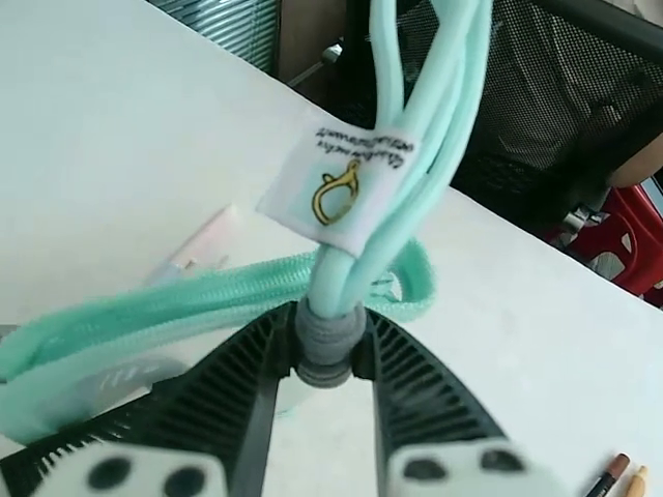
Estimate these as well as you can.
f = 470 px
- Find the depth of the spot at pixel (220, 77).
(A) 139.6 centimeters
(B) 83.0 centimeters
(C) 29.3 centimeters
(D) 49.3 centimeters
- D
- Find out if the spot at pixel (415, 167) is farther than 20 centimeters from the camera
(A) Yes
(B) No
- B
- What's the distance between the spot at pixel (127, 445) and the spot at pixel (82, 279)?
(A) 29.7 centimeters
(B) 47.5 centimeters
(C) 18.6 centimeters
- A
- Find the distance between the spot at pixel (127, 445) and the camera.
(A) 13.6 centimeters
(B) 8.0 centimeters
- B
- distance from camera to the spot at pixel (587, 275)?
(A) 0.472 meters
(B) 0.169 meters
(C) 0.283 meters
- A
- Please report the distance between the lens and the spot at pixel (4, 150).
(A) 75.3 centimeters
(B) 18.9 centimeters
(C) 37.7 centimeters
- C
